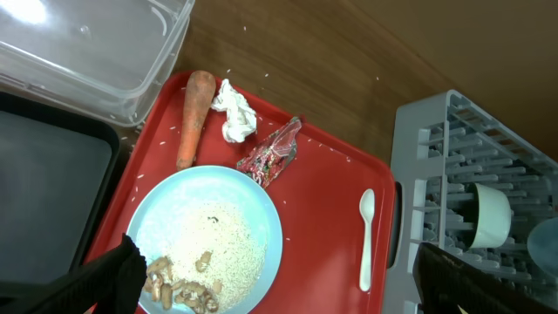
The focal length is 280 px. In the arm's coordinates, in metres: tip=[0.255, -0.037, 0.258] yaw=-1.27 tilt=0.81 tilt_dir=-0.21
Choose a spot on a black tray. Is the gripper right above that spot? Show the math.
Black tray: pixel (58, 145)
Spot straight below the gripper: (172, 233)
Error right in the picture ≈ -0.122 m
Error up in the picture ≈ 0.090 m
Picture right, in the arm's axes = (cos(yaw), sin(yaw)) = (cos(-1.27), sin(-1.27)) = (0.296, -0.955)
Picture up, in the arm's axes = (-sin(yaw), cos(yaw)) = (0.955, 0.296)
Move = error right × picture right + error up × picture up = -0.122 × (0.296, -0.955) + 0.090 × (0.955, 0.296) = (0.050, 0.143) m
Goal = tip + move = (0.255, -0.037) + (0.050, 0.143) = (0.305, 0.106) m
Distance to move = √(0.050² + 0.143²) = 0.151 m
Lined up (within 0.02 m)? 0.151 ≥ 0.02, so no
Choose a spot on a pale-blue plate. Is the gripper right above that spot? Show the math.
Pale-blue plate: pixel (210, 183)
Spot straight below the gripper: (172, 233)
Error right in the picture ≈ 0.040 m
Error up in the picture ≈ 0.061 m
Picture right, in the arm's axes = (cos(yaw), sin(yaw)) = (cos(-1.27), sin(-1.27)) = (0.296, -0.955)
Picture up, in the arm's axes = (-sin(yaw), cos(yaw)) = (0.955, 0.296)
Move = error right × picture right + error up × picture up = 0.040 × (0.296, -0.955) + 0.061 × (0.955, 0.296) = (0.070, -0.020) m
Goal = tip + move = (0.255, -0.037) + (0.070, -0.020) = (0.325, -0.057) m
Distance to move = √(0.070² + (-0.020)²) = 0.073 m
Lined up (within 0.02 m)? 0.073 ≥ 0.02, so no
